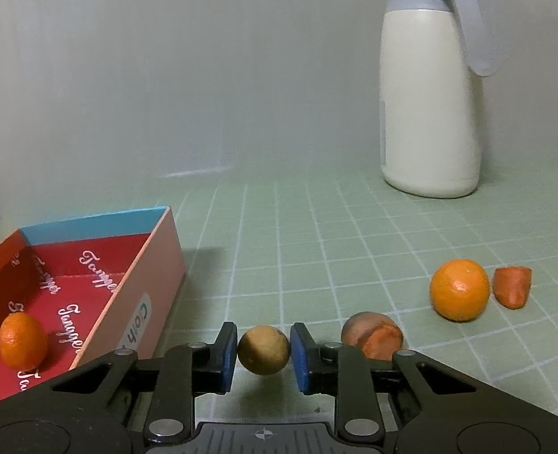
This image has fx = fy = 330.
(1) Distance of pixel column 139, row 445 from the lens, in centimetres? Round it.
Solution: Looks like 5 centimetres.
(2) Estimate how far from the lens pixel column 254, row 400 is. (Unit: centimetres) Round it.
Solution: 15 centimetres or so.
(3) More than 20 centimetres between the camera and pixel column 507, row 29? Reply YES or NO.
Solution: YES.
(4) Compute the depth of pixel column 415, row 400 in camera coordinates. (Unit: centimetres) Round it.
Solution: Pixel column 415, row 400 sits about 7 centimetres away.
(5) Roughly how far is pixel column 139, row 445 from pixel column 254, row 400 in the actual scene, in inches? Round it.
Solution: That's roughly 4 inches.
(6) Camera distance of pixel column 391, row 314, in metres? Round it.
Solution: Maybe 0.20 metres.
